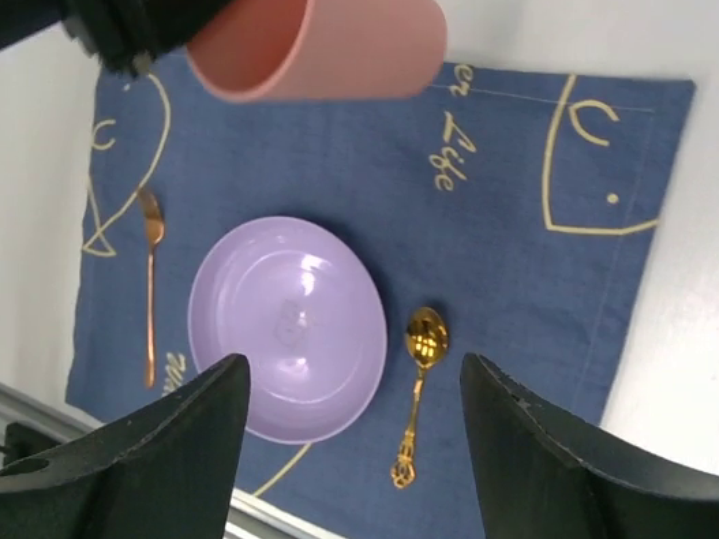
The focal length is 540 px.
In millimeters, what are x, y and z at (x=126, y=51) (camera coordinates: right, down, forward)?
(-91, -85, 211)

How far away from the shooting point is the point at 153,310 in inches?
21.76

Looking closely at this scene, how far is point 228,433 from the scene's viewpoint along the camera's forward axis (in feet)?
0.406

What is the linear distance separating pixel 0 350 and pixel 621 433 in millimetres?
703

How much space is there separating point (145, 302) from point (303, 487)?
0.816ft

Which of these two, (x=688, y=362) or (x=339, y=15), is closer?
(x=339, y=15)

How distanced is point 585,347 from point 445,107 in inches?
8.23

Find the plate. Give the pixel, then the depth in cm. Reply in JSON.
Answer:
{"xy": [288, 328], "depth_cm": 48.7}

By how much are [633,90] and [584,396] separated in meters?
0.219

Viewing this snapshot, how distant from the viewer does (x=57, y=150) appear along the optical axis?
59.6 centimetres

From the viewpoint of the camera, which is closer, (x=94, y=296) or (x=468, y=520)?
(x=468, y=520)

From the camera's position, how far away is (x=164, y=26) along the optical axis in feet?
0.754

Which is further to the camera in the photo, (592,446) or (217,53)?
(217,53)

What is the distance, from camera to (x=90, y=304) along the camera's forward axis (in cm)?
59.1

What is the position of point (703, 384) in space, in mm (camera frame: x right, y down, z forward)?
(238, 79, 361)

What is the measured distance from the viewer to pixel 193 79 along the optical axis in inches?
20.07

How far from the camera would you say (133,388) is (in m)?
0.575

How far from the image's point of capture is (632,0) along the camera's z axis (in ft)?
1.193
